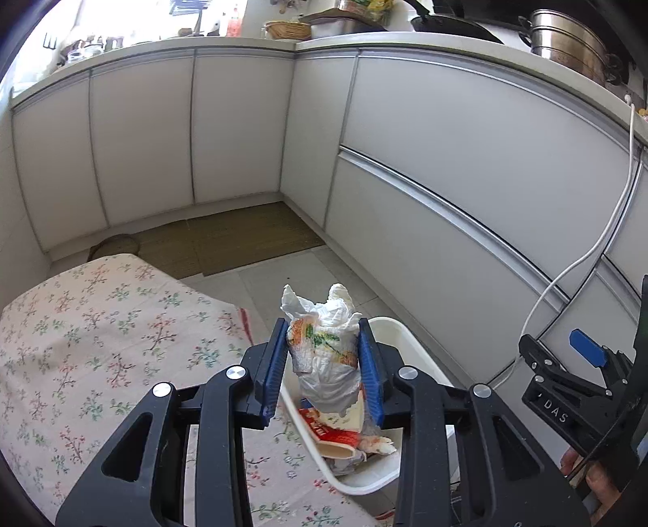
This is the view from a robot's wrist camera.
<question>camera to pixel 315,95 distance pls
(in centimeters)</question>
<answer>about 72.7 centimeters</answer>
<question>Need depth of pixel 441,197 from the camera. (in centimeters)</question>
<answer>about 48.5 centimeters</answer>
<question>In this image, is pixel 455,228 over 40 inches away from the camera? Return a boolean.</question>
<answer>false</answer>
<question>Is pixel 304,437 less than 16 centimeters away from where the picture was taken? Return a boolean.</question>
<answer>false</answer>
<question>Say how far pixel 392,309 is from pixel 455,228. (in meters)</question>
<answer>about 0.372 meters</answer>
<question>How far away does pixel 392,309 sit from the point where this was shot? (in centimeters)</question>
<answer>about 77.2 centimeters</answer>
